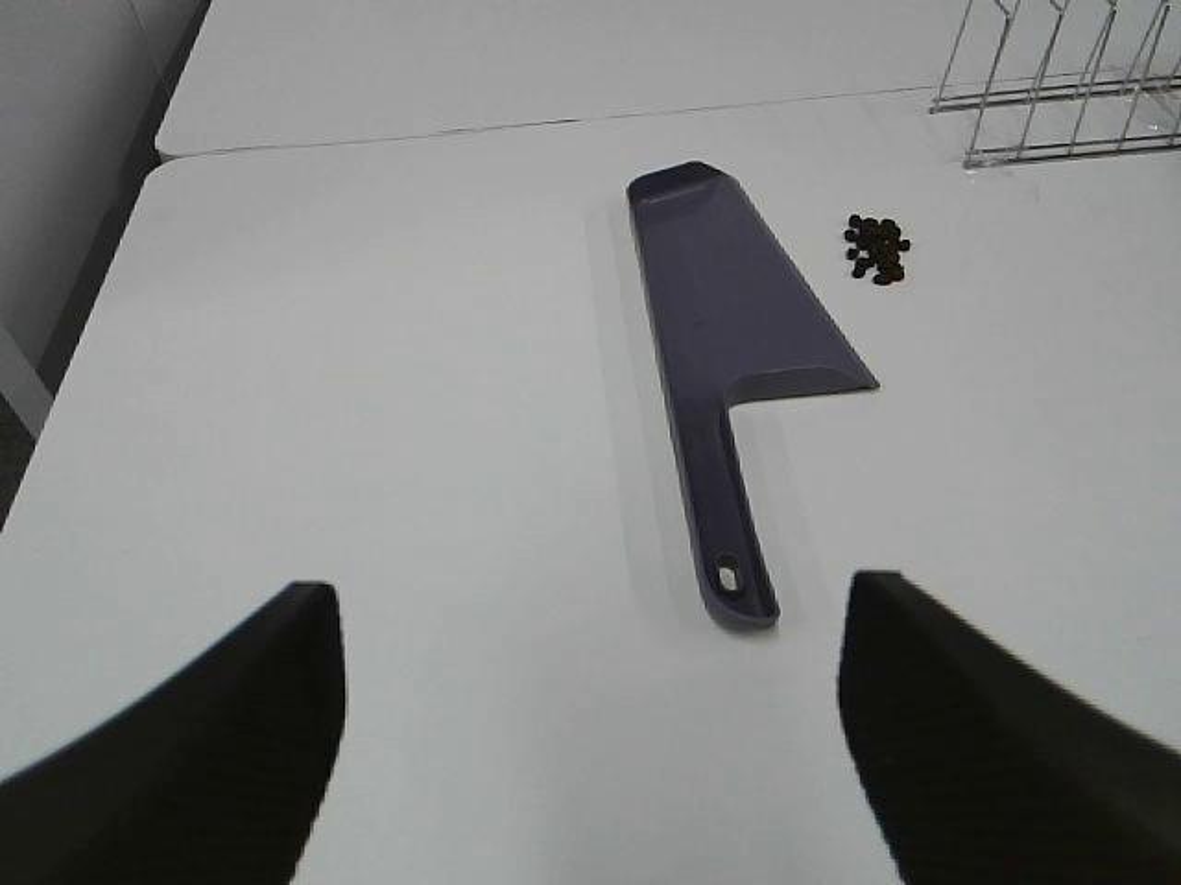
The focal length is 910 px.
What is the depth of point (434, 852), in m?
0.337
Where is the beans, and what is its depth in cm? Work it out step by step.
Location: (881, 249)
Edges: (849, 247), (902, 254)
Apparent size = √((902 - 849)² + (254 - 247)²) = 53 px
Real size ≈ 3.1 cm
Depth = focal length × real size / apparent size = 910 × 3.1 / 53 = 53.2 cm
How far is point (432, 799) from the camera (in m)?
0.350
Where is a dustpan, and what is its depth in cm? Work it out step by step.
Location: (729, 314)
Edges: (667, 407), (868, 370)
Apparent size = √((868 - 667)² + (407 - 370)²) = 204 px
Real size ≈ 11.1 cm
Depth = focal length × real size / apparent size = 910 × 11.1 / 204 = 49.5 cm
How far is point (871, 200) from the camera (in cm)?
59.1
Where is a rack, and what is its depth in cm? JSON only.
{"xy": [1071, 94], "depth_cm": 65.7}
